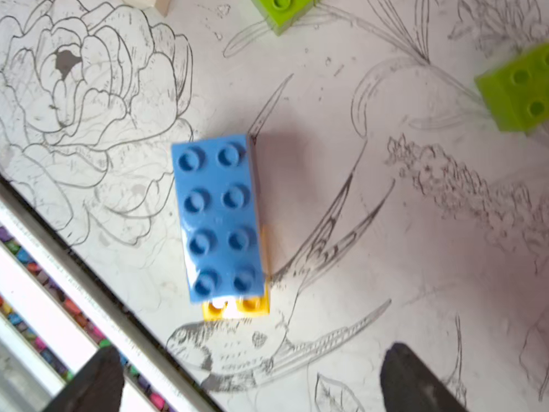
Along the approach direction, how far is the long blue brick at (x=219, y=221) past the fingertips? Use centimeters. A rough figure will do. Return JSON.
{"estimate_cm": 6}
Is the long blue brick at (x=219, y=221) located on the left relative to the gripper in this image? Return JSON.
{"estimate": true}
